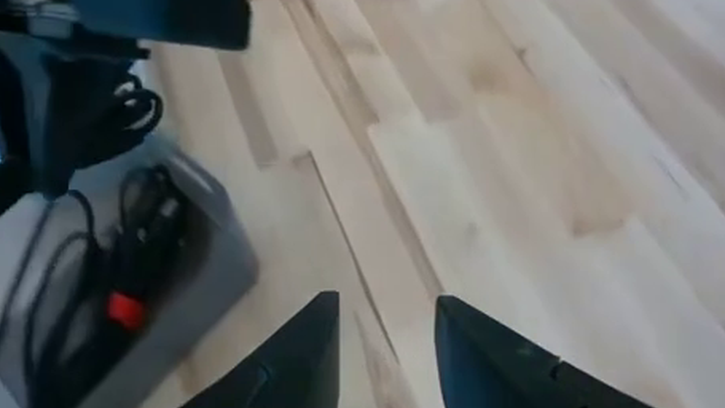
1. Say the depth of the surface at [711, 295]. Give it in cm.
30.3 cm.
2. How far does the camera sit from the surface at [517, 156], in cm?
36.3 cm.
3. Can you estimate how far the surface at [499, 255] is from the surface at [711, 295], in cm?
12.0 cm.
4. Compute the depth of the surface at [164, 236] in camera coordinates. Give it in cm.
33.9 cm.
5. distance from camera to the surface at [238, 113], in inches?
16.4 in.
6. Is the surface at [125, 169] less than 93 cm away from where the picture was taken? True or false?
True.
